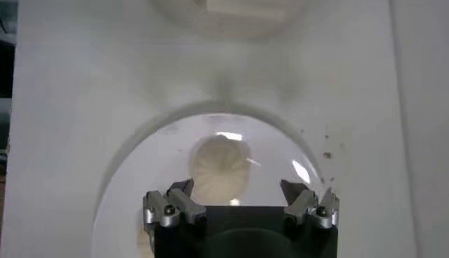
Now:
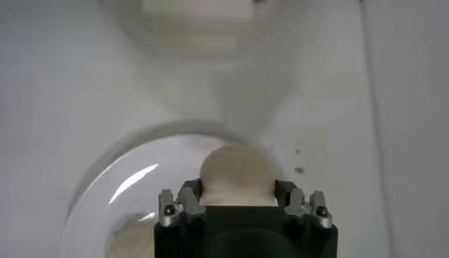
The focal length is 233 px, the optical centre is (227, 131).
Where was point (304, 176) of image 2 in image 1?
[332, 161]
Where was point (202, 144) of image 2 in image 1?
[236, 123]
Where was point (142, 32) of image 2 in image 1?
[178, 11]
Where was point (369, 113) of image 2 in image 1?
[396, 102]
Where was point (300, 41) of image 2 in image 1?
[331, 29]
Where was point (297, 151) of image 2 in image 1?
[326, 136]
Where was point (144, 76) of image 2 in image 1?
[179, 54]
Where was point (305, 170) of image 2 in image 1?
[333, 156]
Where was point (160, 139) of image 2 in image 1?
[195, 115]
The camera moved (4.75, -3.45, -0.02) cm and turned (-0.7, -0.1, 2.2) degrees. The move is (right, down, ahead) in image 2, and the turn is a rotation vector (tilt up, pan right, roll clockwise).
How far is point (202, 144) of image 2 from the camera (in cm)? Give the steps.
Same point in image 1: (236, 123)
Lens distortion: small
Without the rotation = (236, 123) rotated by (0.7, 0.1, -2.2) degrees = (236, 120)
Parallax in x = 236 - 202 = 34 px
Pixels from centre = 236 - 227 = 9 px
Depth = (focal length × move right - pixels from centre × move ahead) / parallax = (233 × 4.75 - 9 × (-0.02)) / 34 = (1106.75 - (-0.18)) / 34 = 1106.93 / 34 = 32.6 cm
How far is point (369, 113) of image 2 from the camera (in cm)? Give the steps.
Same point in image 1: (396, 102)
Lens distortion: small
Without the rotation = (396, 102) rotated by (0.7, 0.1, -2.2) degrees = (396, 93)
Parallax in x = 396 - 369 = 27 px
Pixels from centre = 396 - 227 = 169 px
Depth = (focal length × move right - pixels from centre × move ahead) / parallax = (233 × 4.75 - 169 × (-0.02)) / 27 = (1106.75 - (-3.38)) / 27 = 1110.13 / 27 = 41.1 cm
